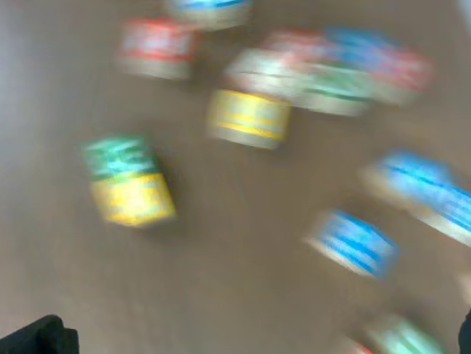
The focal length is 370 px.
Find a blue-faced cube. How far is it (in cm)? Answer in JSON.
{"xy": [348, 239], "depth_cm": 28.7}
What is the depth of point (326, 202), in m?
0.322
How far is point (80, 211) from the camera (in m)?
0.286
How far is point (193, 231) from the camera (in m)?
0.299
